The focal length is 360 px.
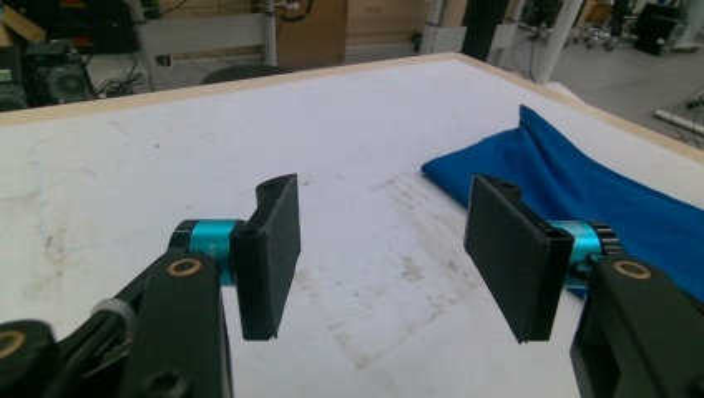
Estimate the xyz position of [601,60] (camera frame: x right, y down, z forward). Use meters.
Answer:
(2.264, -1.259, 3.241)

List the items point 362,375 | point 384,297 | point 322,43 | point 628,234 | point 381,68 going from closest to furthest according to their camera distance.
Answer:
point 362,375, point 384,297, point 628,234, point 381,68, point 322,43

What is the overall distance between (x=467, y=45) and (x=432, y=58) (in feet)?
2.96

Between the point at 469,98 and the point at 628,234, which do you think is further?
the point at 469,98

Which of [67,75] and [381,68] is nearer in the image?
[381,68]

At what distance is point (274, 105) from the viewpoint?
1.407 ft

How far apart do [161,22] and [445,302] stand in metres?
1.75

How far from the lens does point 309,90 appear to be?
1.555 ft

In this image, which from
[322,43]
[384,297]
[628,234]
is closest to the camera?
[384,297]

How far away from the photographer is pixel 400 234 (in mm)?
274

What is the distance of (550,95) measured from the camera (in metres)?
0.55

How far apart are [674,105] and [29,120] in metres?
3.39

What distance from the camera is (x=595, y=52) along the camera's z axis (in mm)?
3466

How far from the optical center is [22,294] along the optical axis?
8.09 inches

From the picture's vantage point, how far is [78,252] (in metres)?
0.23

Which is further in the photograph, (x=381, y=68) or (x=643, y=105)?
(x=643, y=105)

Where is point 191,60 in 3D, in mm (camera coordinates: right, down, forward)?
(-1008, -872, 2252)

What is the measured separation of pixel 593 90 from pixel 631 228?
9.415 feet

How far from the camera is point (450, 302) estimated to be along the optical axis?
0.753ft

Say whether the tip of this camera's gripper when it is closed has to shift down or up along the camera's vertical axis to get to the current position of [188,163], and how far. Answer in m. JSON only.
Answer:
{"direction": "up", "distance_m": 0.034}

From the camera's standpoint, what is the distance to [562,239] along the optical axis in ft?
0.23

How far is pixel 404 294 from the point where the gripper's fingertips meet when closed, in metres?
0.14

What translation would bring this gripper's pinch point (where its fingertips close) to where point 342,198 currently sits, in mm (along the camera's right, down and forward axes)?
(-18, -3, 190)

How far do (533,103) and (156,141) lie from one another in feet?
1.60

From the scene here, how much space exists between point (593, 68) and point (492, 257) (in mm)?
3731

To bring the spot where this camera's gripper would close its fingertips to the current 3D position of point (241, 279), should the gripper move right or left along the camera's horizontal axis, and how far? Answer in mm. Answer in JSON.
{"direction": "left", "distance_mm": 33}

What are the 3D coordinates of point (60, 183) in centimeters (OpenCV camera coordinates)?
(-23.2, -1.3, 28.4)
